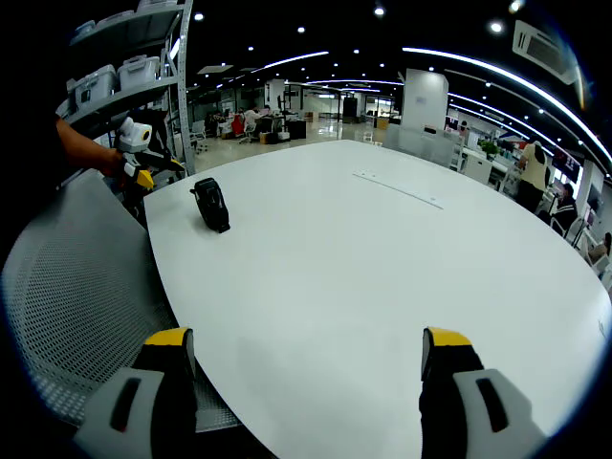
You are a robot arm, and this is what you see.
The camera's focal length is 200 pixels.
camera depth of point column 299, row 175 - 0.59 m
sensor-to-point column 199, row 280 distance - 0.26 m
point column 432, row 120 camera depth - 4.27 m
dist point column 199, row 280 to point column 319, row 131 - 5.53 m
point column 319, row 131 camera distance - 4.94 m
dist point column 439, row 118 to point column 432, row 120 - 0.25 m
